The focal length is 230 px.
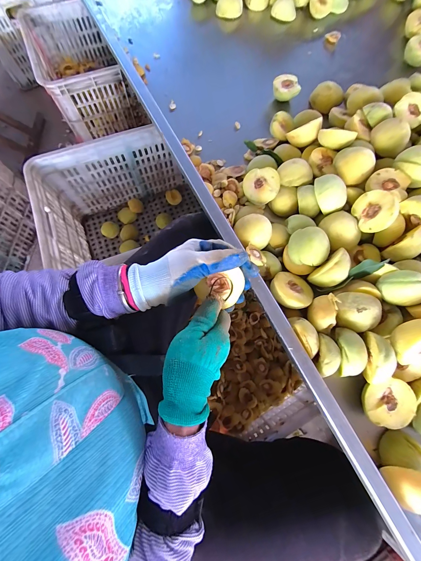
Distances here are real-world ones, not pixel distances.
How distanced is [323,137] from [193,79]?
341 mm

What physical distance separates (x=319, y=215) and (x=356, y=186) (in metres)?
0.071

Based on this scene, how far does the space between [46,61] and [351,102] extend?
1.008 m

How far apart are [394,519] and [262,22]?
3.273 feet

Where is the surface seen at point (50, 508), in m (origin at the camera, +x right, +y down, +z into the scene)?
(-0.109, 0.154, 0.158)

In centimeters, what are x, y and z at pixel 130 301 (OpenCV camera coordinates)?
(-9.4, 2.5, 27.6)

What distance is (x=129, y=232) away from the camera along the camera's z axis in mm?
820

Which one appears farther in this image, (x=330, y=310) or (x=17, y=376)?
(x=330, y=310)

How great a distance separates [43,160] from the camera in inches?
23.54

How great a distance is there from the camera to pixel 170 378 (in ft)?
0.759

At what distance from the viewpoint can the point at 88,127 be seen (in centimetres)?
77.5

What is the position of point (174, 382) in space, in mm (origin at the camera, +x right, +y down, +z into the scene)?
(-35, 100, 230)

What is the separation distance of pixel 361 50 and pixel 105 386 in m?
0.918

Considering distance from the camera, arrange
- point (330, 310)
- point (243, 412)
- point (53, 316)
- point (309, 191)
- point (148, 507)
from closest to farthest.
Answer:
point (148, 507) < point (53, 316) < point (330, 310) < point (309, 191) < point (243, 412)

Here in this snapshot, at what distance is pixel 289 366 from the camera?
574mm

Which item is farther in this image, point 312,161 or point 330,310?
point 312,161

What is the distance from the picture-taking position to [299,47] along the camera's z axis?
567 millimetres

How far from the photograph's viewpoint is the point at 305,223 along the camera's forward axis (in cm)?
37.6

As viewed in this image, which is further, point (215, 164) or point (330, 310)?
point (215, 164)

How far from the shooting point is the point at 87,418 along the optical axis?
205 millimetres

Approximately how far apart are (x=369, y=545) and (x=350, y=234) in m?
0.408

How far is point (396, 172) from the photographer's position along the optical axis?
1.203 ft

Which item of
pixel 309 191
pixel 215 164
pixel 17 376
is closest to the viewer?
pixel 17 376
